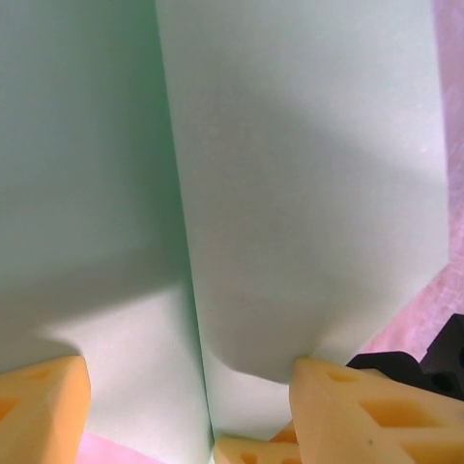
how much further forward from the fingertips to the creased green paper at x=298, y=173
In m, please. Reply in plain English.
Looking down the gripper's axis, the fingertips are behind the creased green paper at x=298, y=173 by 0.010 metres.

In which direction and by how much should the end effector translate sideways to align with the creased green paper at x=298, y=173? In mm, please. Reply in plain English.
The left-right offset of the creased green paper at x=298, y=173 with respect to the end effector is 23 millimetres right.

